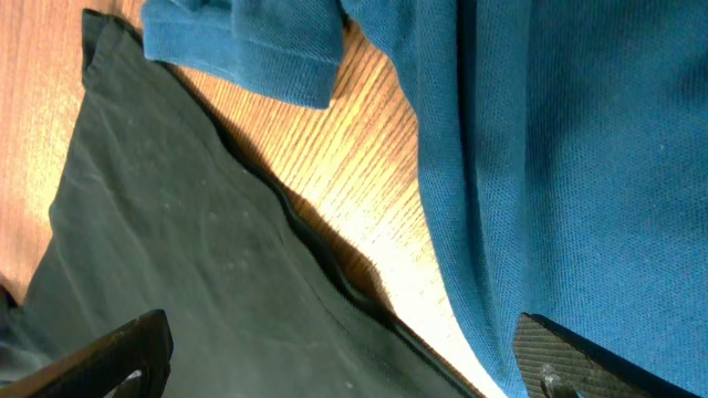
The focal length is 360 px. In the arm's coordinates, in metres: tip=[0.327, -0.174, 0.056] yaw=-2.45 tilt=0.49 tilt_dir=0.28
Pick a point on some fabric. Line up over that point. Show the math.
Fabric: pixel (183, 239)
Where the gripper would land: (420, 246)
Gap right in the picture ≈ -0.154 m
Gap up in the picture ≈ -0.024 m
Picture right, in the arm's axes = (cos(yaw), sin(yaw)) = (cos(-2.45), sin(-2.45)) = (-0.770, -0.638)
Picture up, in the arm's axes = (-sin(yaw), cos(yaw)) = (0.638, -0.770)
Move = gap right × picture right + gap up × picture up = -0.154 × (-0.770, -0.638) + (-0.024) × (0.638, -0.770) = (0.103, 0.117) m
Target = tip + move = (0.327, -0.174) + (0.103, 0.117) = (0.430, -0.057) m
Distance to move = √(0.103² + 0.117²) = 0.156 m
Lined up to begin with (within 0.02 m)? 0.156 ≥ 0.02, so no
